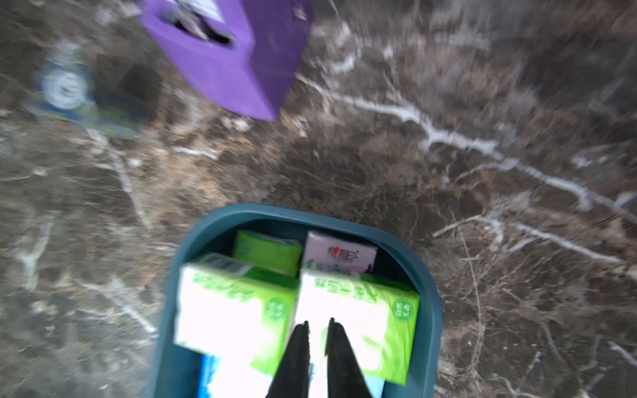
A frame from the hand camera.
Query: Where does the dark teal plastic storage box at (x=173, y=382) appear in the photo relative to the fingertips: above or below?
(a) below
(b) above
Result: a
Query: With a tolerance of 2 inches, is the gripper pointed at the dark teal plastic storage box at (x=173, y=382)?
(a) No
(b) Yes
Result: a
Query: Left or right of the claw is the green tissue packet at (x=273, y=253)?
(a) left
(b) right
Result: a
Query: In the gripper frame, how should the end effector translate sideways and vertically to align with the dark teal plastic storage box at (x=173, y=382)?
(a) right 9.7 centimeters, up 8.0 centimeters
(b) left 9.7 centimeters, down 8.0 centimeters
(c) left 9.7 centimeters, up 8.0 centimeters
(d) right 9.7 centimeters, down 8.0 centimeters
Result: b
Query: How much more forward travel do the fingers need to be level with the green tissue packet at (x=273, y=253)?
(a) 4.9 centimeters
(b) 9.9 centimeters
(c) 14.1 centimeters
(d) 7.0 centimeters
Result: d
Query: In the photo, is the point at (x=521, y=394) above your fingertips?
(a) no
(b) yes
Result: a
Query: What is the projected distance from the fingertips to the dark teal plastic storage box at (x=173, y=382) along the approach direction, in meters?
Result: 0.021 meters
